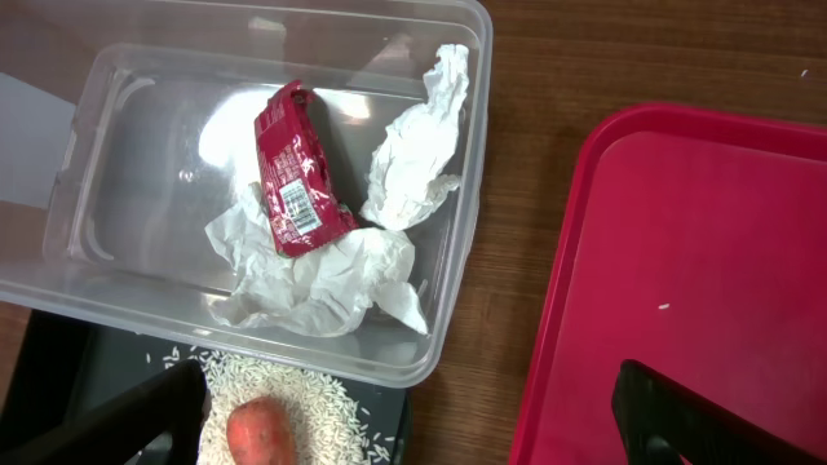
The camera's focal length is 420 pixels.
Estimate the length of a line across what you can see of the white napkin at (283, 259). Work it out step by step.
Actual size ≈ 13.4 cm
Opposite edges: (216, 252), (408, 274)
Size in pixels = √((408 - 216)² + (274 - 252)²) = 193 px
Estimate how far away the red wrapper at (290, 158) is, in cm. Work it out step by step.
Actual size ≈ 10.6 cm
Opposite edges: (271, 98), (319, 245)
Size in pixels = √((319 - 271)² + (245 - 98)²) = 155 px
Depth = focal length · actual size / size in pixels = 420 · 10.6 / 155 = 28.7 cm
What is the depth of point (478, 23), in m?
0.195
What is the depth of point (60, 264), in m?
0.318
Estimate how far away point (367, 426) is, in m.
0.280
